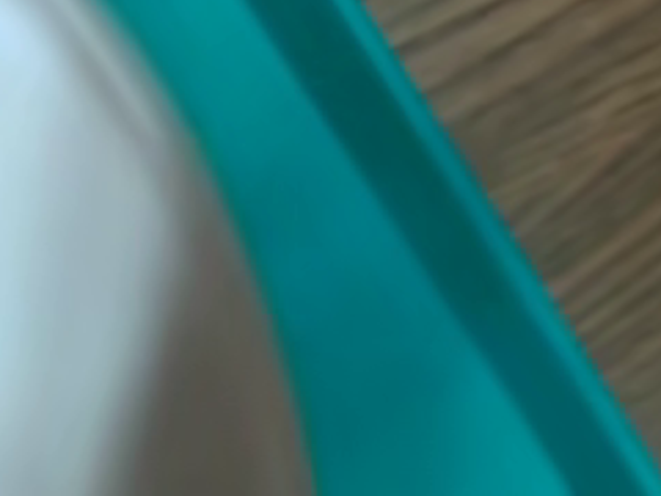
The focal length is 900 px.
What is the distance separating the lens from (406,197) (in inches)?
6.61

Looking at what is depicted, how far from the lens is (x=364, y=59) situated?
158mm

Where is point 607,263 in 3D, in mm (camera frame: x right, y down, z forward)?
(54, 3, 176)

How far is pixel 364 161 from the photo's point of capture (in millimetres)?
168

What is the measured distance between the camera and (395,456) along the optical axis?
172 mm

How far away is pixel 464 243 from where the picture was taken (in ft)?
0.544

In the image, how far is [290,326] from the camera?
0.557 ft

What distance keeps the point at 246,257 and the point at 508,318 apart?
5.0 centimetres

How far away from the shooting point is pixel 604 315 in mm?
176

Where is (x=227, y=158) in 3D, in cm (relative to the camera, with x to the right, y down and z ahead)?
(-1.9, -1.7, 16.8)

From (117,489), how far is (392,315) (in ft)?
0.201

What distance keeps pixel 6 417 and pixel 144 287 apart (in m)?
0.035

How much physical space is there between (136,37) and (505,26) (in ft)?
0.228

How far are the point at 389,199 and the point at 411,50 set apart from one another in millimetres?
29

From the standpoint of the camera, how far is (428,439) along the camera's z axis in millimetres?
173

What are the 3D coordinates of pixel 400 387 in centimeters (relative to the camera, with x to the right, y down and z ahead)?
(1.3, 2.7, 17.2)

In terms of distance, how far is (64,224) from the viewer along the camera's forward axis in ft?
0.535
